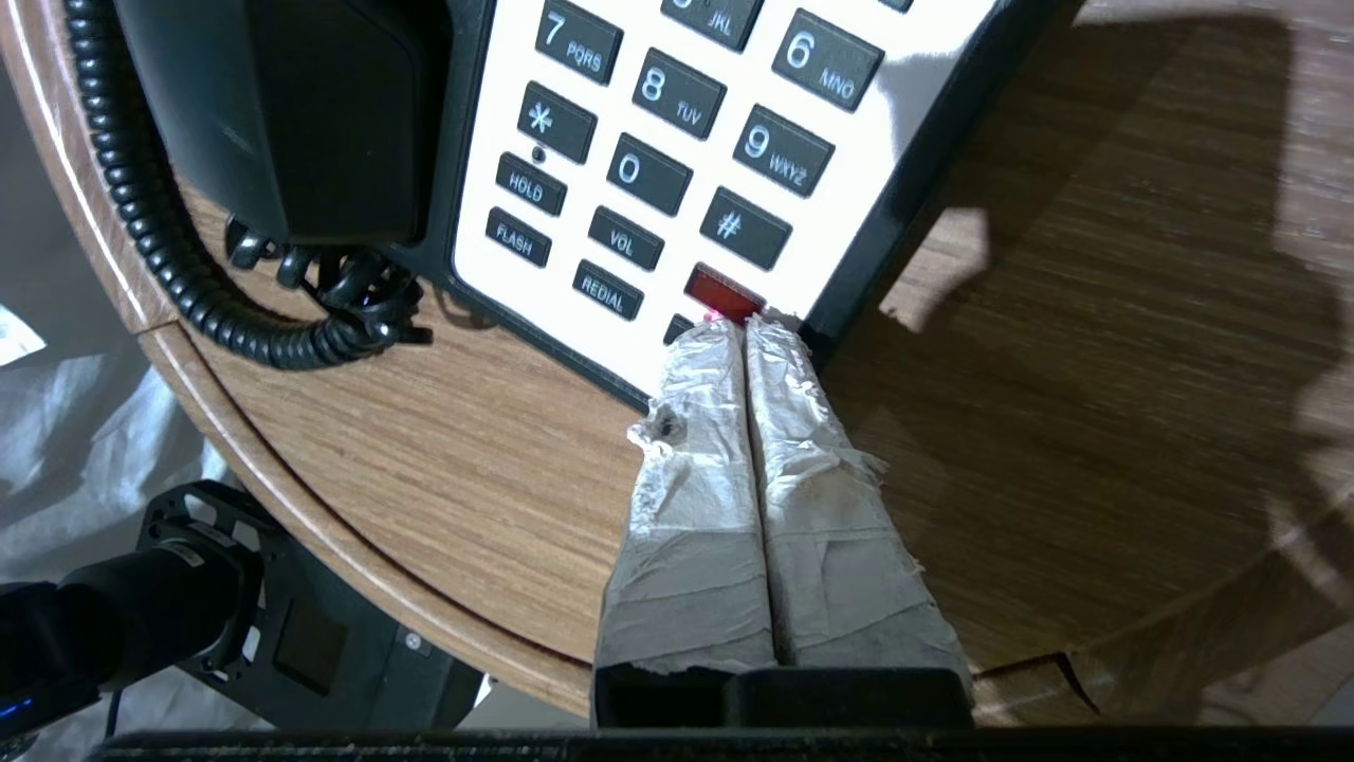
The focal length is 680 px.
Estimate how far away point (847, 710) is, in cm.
6.2
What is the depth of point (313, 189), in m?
0.126
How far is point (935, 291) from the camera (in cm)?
14.6
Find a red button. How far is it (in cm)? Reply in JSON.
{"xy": [712, 289], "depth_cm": 12.7}
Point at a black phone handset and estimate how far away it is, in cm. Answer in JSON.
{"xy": [251, 157], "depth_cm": 11.8}
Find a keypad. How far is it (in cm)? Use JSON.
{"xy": [679, 93], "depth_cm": 11.1}
